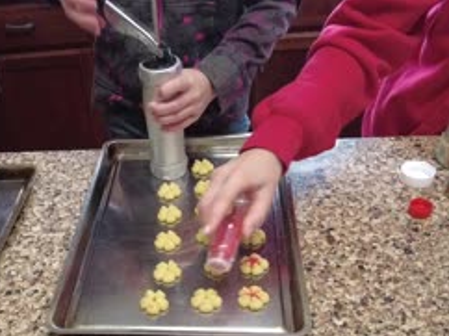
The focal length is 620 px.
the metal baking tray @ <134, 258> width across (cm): 30.0
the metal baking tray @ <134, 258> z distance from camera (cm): 81.3
